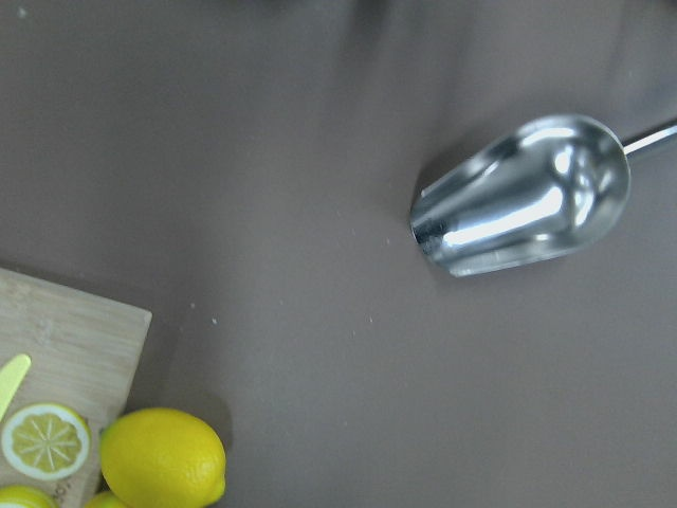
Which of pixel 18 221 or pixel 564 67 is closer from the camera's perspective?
pixel 18 221

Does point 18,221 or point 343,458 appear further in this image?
point 343,458

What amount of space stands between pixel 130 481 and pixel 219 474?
57 millimetres

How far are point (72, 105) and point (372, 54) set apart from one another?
21.1 centimetres

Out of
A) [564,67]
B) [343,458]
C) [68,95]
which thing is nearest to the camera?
[68,95]

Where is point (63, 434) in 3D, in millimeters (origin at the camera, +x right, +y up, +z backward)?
(-196, -130, -347)

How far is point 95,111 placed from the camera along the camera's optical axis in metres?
0.337

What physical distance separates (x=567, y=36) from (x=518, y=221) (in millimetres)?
144

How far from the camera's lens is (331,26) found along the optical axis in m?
0.345

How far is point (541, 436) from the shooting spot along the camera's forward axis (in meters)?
0.408

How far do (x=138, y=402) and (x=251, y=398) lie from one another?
84mm

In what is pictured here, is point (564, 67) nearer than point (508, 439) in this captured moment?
Yes

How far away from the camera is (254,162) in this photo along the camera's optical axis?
1.157ft

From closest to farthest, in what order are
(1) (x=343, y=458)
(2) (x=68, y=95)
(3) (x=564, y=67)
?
(2) (x=68, y=95) < (3) (x=564, y=67) < (1) (x=343, y=458)

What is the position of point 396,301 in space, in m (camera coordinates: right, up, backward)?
(0.044, -0.038, -0.379)

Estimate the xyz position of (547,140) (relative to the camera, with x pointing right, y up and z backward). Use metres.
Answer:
(0.145, 0.079, -0.342)

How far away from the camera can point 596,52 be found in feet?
1.204

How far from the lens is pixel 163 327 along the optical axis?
36.2cm

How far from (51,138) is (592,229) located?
15.17 inches

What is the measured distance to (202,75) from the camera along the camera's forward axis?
0.341 m

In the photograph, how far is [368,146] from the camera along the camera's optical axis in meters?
0.359

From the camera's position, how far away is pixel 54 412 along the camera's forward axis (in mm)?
345

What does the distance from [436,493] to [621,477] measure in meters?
0.165
